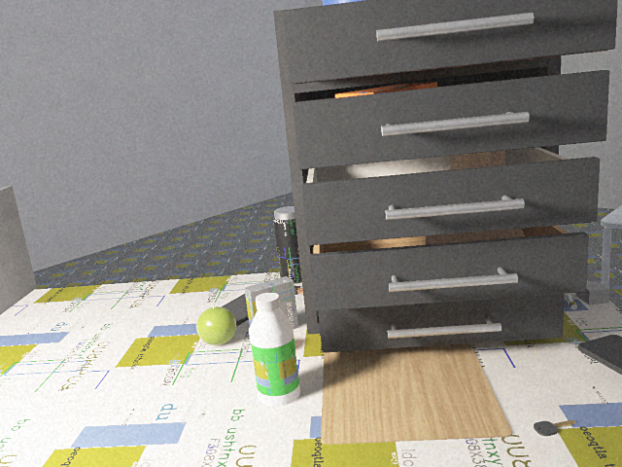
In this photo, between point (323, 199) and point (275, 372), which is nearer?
point (323, 199)

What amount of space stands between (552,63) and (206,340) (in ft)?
2.148

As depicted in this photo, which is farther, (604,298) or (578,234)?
(604,298)

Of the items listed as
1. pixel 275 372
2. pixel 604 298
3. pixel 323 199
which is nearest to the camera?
pixel 323 199

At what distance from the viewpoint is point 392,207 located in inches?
26.12

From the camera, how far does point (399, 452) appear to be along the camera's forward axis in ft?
2.082

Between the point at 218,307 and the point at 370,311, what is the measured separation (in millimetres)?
262

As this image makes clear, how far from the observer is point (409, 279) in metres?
0.723

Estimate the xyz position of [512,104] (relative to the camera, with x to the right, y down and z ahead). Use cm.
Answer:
(21.9, -14.0, 62.7)

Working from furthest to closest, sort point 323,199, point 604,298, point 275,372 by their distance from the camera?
point 604,298 → point 275,372 → point 323,199

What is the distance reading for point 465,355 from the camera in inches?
32.34

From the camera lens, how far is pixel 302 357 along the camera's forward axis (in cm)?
86.1

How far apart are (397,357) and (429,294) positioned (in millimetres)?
149

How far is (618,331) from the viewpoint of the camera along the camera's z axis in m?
0.854

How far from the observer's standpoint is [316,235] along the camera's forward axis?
0.689 meters

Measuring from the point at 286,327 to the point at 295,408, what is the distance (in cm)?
10.7

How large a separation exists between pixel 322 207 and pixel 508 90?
0.242 metres

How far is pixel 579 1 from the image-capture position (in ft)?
1.928

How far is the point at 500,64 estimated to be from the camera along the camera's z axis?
2.650 feet

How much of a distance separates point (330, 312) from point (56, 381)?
0.434 m

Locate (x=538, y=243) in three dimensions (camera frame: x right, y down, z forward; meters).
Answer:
(0.278, 0.013, 0.705)

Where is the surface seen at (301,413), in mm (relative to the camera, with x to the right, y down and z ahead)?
(-12, 228, 723)
